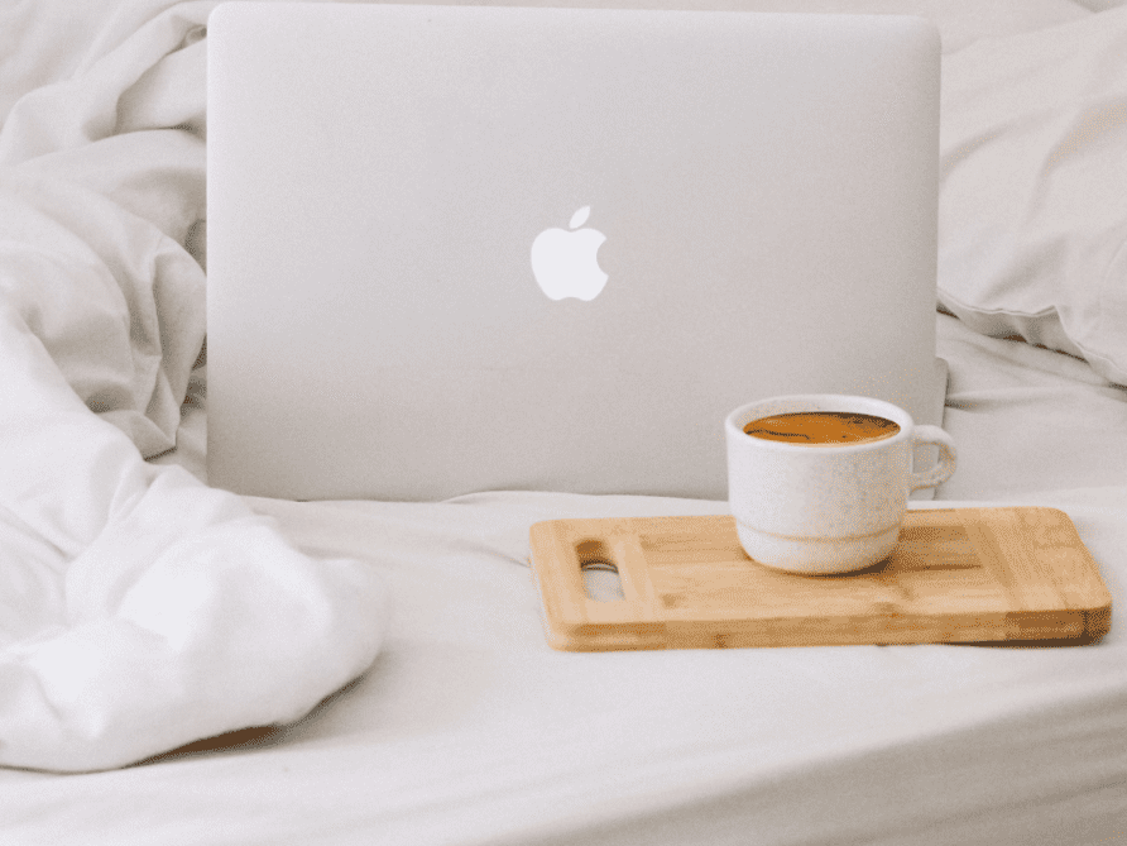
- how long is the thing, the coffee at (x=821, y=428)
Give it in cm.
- close to 7.0cm
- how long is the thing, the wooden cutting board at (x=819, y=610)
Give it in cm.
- close to 25.2cm
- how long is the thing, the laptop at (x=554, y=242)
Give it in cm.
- close to 35.7cm
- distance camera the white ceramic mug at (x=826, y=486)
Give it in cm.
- Somewhere near 109.8cm.
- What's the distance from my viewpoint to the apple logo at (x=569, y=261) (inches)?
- 48.2in.
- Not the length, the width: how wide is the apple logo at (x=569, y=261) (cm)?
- Best guess: 3.9cm.
